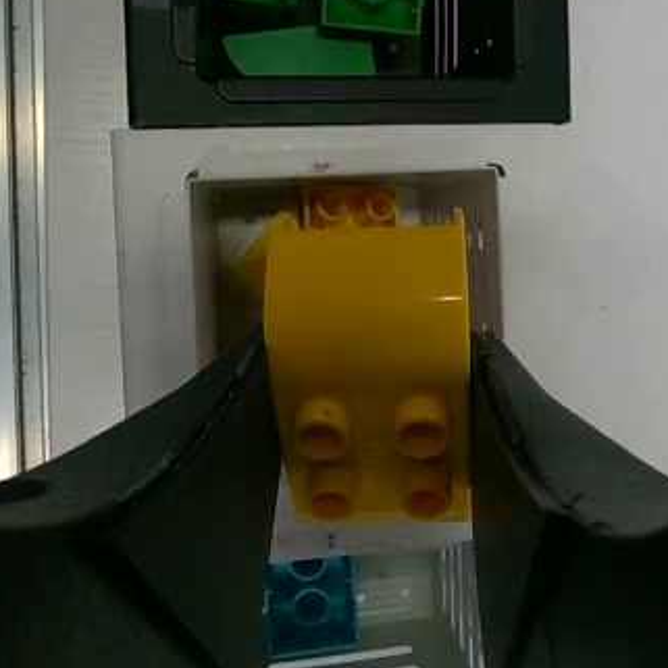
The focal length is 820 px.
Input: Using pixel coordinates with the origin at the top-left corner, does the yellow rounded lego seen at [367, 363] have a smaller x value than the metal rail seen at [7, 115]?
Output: no
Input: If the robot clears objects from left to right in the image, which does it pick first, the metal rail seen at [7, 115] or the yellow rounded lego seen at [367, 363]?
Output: the metal rail
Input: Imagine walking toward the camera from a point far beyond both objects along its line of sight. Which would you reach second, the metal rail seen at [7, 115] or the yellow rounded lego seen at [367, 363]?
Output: the yellow rounded lego
